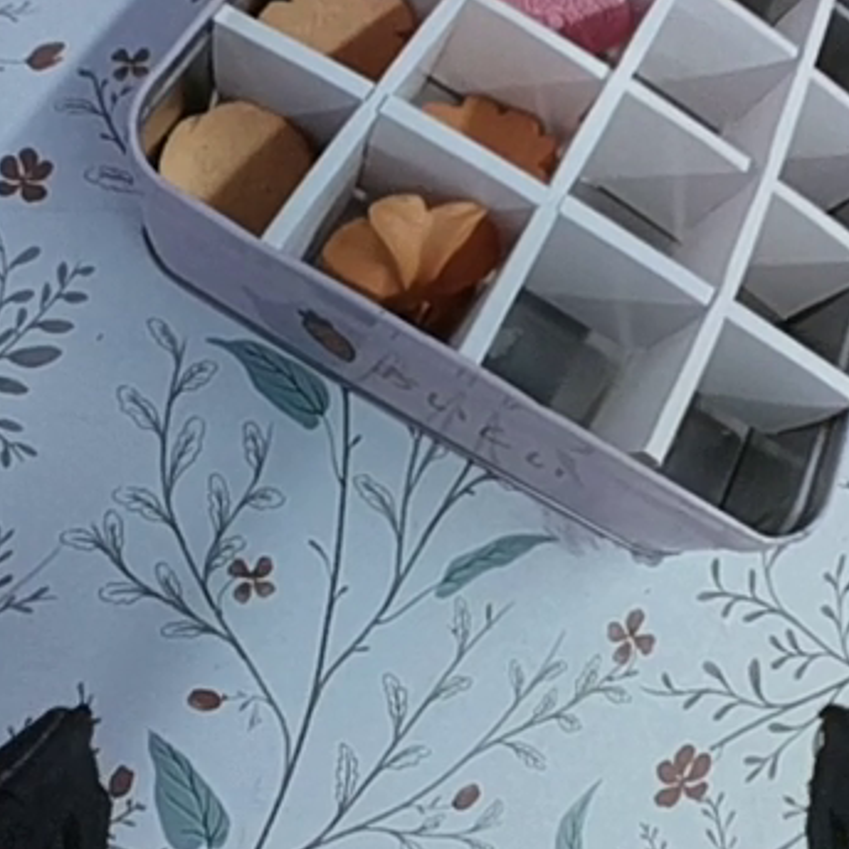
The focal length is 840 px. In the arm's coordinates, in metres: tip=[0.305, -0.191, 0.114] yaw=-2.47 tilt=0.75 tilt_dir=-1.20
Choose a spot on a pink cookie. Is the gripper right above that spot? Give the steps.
Pink cookie: pixel (578, 1)
Spot straight below the gripper: (339, 662)
Offset right in the picture ≈ 0.056 m
Offset up in the picture ≈ 0.174 m
Picture right, in the arm's axes = (cos(yaw), sin(yaw)) = (cos(-2.47), sin(-2.47)) = (-0.783, -0.622)
Picture up, in the arm's axes = (-sin(yaw), cos(yaw)) = (0.622, -0.783)
Move = offset right · picture right + offset up · picture up = 0.056 · (-0.783, -0.622) + 0.174 · (0.622, -0.783) = (0.064, -0.171) m
New position = tip + move = (0.305, -0.191) + (0.064, -0.171) = (0.369, -0.362) m
Length of the move = √(0.064² + (-0.171)²) = 0.183 m
Lined up (within 0.02 m)? 0.183 ≥ 0.02, so no
